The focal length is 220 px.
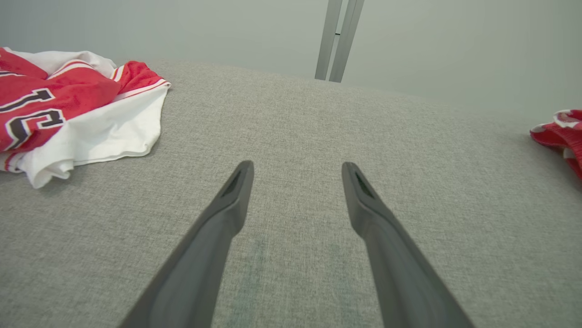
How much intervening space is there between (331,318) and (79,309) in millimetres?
135

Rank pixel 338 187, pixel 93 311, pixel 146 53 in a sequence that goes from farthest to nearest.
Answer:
1. pixel 146 53
2. pixel 338 187
3. pixel 93 311

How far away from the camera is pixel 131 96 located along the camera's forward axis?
0.750 feet

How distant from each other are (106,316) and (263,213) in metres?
0.101

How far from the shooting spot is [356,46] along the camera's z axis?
22.90 inches

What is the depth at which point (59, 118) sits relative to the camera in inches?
6.56

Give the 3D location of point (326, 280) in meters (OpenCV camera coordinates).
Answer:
(0.022, 0.074, 0.131)

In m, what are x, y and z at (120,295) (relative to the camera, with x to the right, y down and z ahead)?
(-0.093, 0.076, 0.115)

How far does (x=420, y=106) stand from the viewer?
315 mm

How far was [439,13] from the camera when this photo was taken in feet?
1.692

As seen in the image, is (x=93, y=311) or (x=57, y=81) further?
(x=57, y=81)

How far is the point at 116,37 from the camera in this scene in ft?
1.944

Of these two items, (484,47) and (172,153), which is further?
(484,47)

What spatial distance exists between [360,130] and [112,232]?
23.0cm

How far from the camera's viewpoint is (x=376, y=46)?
0.576 meters

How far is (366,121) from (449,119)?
0.131 meters

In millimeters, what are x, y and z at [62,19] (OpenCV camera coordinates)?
(-624, -376, 562)

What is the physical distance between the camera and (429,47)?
566 mm

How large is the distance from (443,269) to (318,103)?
0.208m

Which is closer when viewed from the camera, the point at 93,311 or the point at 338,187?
the point at 93,311

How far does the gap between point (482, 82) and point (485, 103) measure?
0.077 m

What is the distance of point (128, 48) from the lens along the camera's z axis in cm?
61.1

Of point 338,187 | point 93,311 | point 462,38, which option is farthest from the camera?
point 462,38
